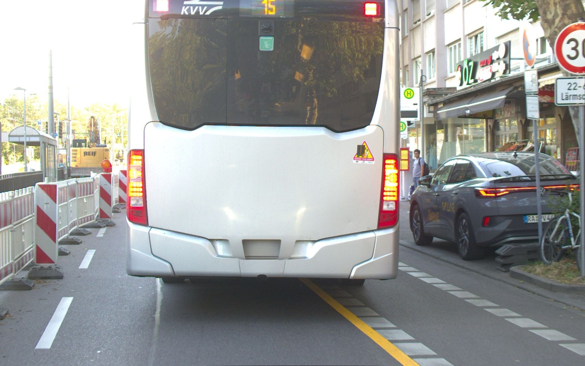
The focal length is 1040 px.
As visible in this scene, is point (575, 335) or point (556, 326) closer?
point (575, 335)

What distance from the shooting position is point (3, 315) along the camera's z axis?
9.73 m

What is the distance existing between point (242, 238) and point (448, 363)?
2200 millimetres

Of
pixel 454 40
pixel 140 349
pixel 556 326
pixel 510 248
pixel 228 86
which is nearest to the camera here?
pixel 140 349

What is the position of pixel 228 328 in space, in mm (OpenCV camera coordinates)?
(-564, 1353, 9531)

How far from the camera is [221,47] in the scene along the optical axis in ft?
30.1

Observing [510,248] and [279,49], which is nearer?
[279,49]

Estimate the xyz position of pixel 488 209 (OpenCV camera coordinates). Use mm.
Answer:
(2851, 427, 15045)

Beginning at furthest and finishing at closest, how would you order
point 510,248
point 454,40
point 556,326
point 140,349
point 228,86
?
point 454,40, point 510,248, point 556,326, point 228,86, point 140,349

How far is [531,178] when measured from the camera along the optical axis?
1229 centimetres

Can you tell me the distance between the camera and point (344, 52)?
362 inches

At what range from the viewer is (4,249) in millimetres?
10935

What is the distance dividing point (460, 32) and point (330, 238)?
35095 mm

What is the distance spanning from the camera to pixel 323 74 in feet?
30.3

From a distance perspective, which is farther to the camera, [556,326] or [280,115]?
[556,326]

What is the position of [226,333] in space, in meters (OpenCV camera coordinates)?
(-0.57, 1.36, 9.32)

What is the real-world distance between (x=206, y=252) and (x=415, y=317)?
95.4 inches

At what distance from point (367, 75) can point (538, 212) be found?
6.46 m

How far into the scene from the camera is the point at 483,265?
600 inches

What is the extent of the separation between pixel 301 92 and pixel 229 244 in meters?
1.47

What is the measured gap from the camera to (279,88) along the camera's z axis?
919 centimetres

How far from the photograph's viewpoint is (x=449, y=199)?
16.9 metres

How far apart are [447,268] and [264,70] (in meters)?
6.86
